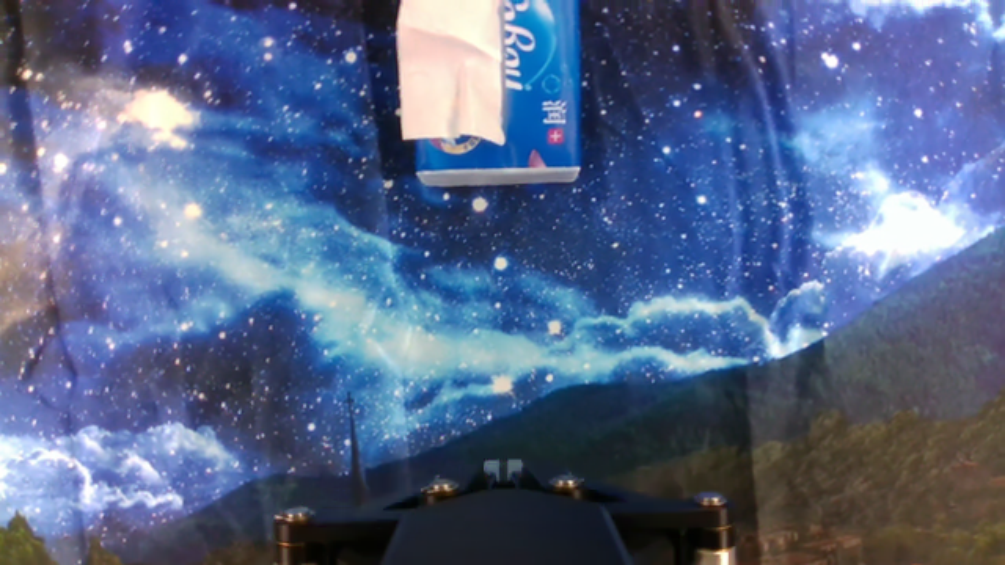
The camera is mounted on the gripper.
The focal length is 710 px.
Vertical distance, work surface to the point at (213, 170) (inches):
0
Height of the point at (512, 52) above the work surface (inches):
2
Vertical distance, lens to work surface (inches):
17
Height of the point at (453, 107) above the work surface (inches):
2
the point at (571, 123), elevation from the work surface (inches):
2
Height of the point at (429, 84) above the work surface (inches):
2
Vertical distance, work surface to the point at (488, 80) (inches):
2
